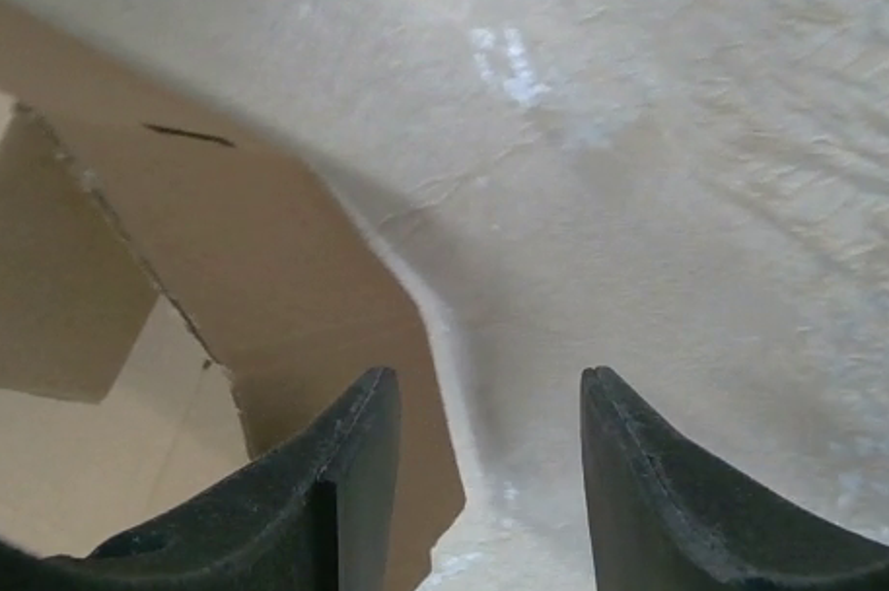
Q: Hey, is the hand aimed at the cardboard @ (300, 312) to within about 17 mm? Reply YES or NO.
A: NO
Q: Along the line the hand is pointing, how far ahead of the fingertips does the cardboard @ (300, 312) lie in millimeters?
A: About 19 mm, forward only.
